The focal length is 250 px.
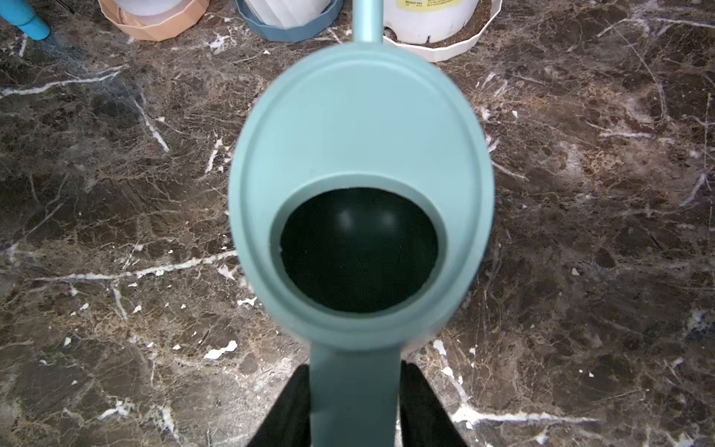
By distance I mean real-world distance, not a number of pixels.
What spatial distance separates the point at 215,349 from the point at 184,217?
0.127 metres

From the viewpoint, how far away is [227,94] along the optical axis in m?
0.290

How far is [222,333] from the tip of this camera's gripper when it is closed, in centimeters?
18.5

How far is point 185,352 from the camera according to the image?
0.228 meters

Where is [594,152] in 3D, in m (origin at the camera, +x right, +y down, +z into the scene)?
(0.240, -0.072, 0.250)

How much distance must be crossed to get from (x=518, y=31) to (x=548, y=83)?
7.1 centimetres

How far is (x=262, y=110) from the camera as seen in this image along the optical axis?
73mm

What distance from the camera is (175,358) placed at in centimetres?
22.7

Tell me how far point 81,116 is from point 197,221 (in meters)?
0.202

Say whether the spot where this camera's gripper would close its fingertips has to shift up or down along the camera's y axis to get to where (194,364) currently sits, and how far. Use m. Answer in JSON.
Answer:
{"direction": "down", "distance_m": 0.062}

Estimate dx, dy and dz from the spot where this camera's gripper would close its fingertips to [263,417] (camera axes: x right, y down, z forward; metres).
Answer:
(-0.078, 0.097, 0.117)

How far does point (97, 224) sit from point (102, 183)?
0.044 m

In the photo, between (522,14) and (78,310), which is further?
(522,14)

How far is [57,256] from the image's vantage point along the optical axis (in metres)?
0.256

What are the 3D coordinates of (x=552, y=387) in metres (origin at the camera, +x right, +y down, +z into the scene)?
(0.163, 0.121, 0.206)

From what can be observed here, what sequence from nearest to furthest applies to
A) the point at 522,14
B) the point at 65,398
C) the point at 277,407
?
the point at 277,407, the point at 65,398, the point at 522,14

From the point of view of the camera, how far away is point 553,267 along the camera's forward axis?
22.7 cm

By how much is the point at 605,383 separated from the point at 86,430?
1.447 ft

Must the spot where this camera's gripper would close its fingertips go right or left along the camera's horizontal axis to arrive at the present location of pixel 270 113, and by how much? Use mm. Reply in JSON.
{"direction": "left", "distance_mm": 25}

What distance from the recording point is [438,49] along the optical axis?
267mm

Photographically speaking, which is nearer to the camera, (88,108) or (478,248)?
(478,248)

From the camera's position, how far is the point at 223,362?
8.82 inches

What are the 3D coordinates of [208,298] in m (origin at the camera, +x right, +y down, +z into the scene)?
(-0.138, 0.060, 0.238)

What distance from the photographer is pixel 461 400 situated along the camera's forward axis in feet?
0.680

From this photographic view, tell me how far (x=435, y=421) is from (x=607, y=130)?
0.336m

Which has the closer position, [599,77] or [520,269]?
[520,269]

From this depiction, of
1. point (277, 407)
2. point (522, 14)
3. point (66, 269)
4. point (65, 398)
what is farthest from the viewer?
point (522, 14)
